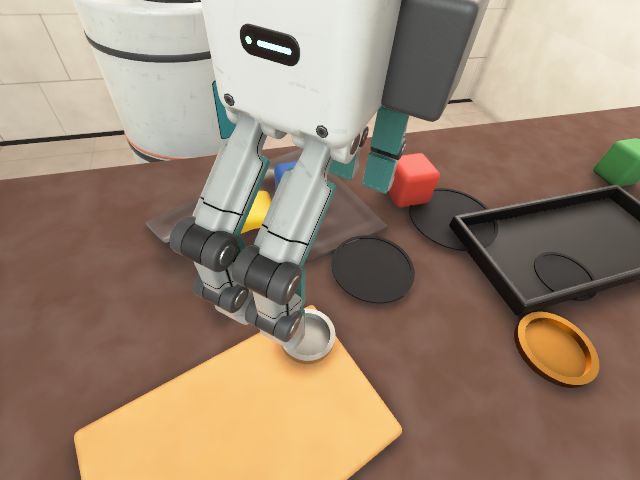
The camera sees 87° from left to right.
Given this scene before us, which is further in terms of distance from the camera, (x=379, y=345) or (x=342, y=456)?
(x=379, y=345)

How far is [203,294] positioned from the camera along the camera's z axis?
15.0 centimetres

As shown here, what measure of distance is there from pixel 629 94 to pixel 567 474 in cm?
209.5

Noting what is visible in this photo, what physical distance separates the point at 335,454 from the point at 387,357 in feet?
0.323

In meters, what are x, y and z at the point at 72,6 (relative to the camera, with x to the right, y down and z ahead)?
(-1.128, -1.065, 1.550)

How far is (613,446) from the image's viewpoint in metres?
0.289

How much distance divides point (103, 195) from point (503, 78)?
103.64 inches

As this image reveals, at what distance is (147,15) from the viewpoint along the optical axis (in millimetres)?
500

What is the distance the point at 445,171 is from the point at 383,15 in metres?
0.484

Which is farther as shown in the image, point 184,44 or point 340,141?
point 184,44

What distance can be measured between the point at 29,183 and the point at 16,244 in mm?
112

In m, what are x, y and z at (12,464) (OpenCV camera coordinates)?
(-0.227, 0.166, 0.251)

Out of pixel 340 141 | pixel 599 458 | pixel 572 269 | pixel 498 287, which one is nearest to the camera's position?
pixel 340 141

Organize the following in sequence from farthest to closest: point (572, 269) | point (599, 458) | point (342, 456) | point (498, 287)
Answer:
point (572, 269) > point (498, 287) > point (599, 458) > point (342, 456)

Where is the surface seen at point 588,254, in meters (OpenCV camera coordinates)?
(0.341, 0.018, 0.432)

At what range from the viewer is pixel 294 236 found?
116 mm

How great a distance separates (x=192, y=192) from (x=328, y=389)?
31.2 centimetres

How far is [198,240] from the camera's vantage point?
0.121 metres

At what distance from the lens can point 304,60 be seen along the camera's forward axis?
0.300 feet

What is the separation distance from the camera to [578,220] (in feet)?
1.556

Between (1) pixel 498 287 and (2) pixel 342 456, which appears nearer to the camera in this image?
(2) pixel 342 456

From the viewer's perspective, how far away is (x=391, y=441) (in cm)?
27.3

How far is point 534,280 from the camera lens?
398 millimetres
